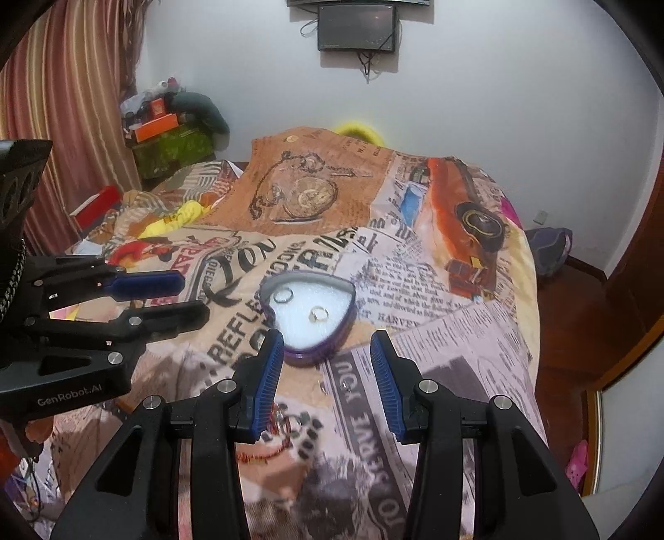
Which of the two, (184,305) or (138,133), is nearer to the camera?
(184,305)

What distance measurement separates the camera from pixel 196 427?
57 mm

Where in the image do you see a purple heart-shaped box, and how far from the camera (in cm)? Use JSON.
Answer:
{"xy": [332, 344], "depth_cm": 23.6}

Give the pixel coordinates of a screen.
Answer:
(356, 29)

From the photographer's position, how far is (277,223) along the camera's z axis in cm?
55.2

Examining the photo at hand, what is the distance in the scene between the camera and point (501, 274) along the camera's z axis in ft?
1.499

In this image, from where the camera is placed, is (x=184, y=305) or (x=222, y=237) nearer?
(x=184, y=305)

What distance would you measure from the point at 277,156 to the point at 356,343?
551mm

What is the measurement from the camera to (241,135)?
1499 millimetres

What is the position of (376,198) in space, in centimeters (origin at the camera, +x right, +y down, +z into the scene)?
(11.4, -16.3, 52.5)

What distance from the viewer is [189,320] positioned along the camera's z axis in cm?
13.1

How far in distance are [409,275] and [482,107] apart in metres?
1.249

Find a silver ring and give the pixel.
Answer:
(283, 296)

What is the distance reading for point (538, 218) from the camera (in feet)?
3.787

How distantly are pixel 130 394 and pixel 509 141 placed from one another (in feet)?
5.369

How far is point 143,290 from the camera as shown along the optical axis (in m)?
0.135

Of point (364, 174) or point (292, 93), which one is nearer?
point (364, 174)

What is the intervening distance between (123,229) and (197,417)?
3.165ft

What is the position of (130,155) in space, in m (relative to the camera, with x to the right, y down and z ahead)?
(-1.359, -0.834, 1.272)

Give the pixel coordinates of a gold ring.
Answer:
(318, 313)

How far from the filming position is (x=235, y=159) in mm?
1652
